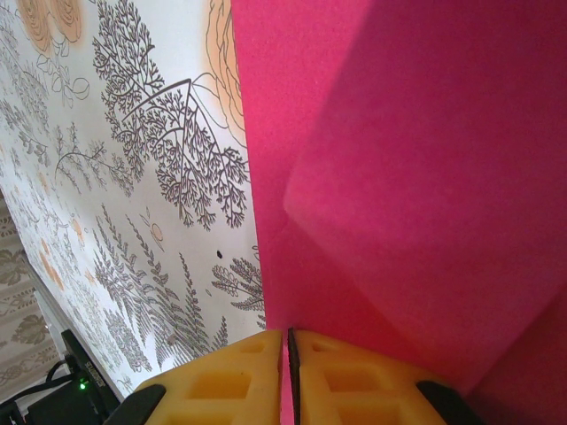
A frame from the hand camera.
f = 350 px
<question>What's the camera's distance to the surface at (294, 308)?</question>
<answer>3.5 inches.</answer>
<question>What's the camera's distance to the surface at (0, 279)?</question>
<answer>22.4 inches.</answer>
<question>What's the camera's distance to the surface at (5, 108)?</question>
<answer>10.2 inches.</answer>
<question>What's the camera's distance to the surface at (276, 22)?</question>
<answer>2.5 inches.</answer>
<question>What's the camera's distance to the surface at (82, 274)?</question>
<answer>10.5 inches.</answer>
